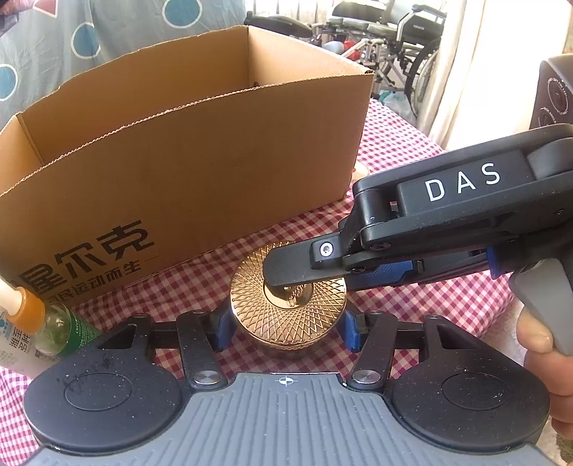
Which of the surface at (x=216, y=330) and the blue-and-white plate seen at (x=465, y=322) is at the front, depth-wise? Not in this picture
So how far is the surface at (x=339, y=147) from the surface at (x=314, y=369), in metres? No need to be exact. About 0.14 metres
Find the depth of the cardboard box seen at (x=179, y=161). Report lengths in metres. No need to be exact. About 0.12 metres
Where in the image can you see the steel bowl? No steel bowl in view
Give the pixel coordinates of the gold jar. (x=288, y=315)
